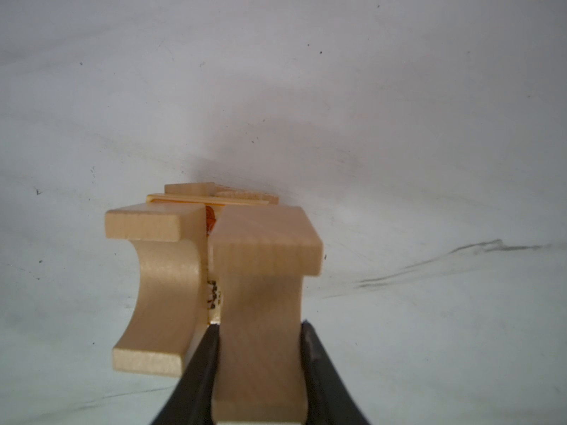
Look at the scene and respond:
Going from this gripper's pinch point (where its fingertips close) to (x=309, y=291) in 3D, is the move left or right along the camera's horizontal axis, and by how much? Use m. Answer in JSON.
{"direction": "right", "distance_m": 0.029}

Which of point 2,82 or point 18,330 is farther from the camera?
point 18,330

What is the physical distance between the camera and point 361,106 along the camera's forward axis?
0.528ft

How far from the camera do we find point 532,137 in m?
0.17

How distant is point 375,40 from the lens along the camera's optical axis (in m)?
0.16

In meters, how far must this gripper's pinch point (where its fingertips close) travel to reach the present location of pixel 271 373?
0.02

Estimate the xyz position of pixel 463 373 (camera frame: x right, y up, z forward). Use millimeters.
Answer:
(124, -104, 187)

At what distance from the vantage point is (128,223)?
0.268 ft

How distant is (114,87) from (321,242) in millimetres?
184

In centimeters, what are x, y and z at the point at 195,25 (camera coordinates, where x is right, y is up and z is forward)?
(-6.0, 12.0, 15.1)

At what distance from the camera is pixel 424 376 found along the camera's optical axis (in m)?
0.19

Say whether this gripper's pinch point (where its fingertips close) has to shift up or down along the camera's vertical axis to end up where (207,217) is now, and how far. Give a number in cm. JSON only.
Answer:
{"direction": "up", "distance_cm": 4.4}

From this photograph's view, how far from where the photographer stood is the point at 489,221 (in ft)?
0.57

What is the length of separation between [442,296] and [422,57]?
0.486ft

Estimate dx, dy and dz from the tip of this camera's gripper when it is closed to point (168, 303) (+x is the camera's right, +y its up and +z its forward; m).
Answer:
(-0.041, 0.007, 0.010)

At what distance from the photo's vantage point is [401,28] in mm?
155

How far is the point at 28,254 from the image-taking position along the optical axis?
0.562 feet

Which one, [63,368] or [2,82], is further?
[63,368]

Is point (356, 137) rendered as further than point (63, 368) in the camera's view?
No

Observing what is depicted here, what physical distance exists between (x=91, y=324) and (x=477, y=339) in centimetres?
28.6

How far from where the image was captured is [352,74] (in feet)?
0.52

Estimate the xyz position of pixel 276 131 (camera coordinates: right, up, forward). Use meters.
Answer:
(-0.006, 0.052, 0.162)

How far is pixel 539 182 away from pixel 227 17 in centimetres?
22.5

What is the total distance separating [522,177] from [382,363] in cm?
14.8

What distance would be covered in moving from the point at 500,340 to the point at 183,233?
220 mm
